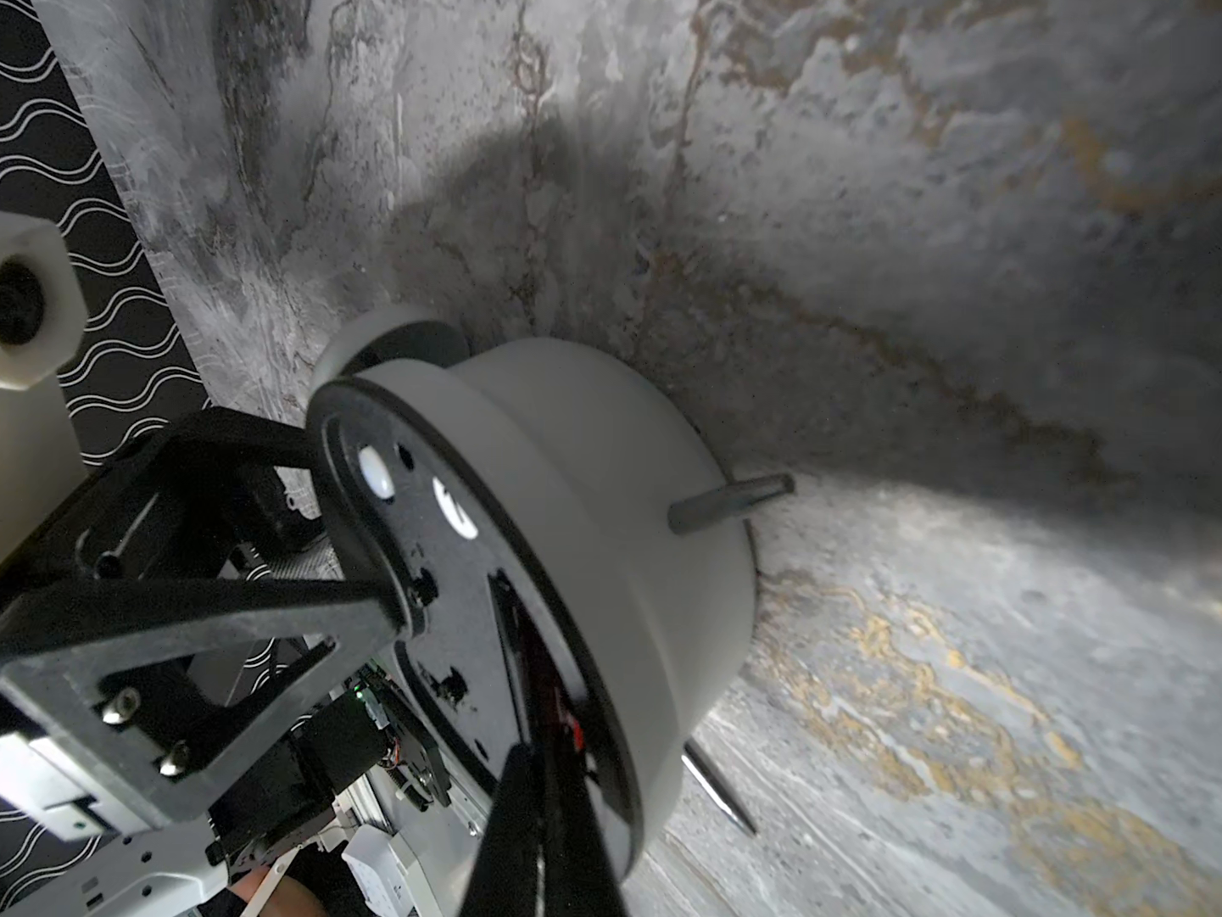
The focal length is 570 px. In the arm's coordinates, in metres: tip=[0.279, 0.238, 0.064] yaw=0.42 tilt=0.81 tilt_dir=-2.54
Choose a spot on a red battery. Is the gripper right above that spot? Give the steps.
Red battery: at (578, 738)
Where the gripper would land: (741, 584)
Error right in the picture ≈ 0.003 m
Error up in the picture ≈ 0.012 m (as if seen from straight overhead; perspective puts the point's pixel below the landing spot)
Picture right, in the arm's axes = (cos(yaw), sin(yaw)) = (cos(0.42), sin(0.42)) = (0.913, 0.408)
Picture up, in the arm's axes = (-sin(yaw), cos(yaw)) = (-0.408, 0.913)
Move = error right · picture right + error up · picture up = 0.003 · (0.913, 0.408) + 0.012 · (-0.408, 0.913) = (-0.002, 0.012) m
Goal = tip + move = (0.279, 0.238) + (-0.002, 0.012) = (0.277, 0.250) m
Length of the move = √((-0.002)² + 0.012²) = 0.012 m
Lined up (within 0.02 m)? 0.012 < 0.02, so yes
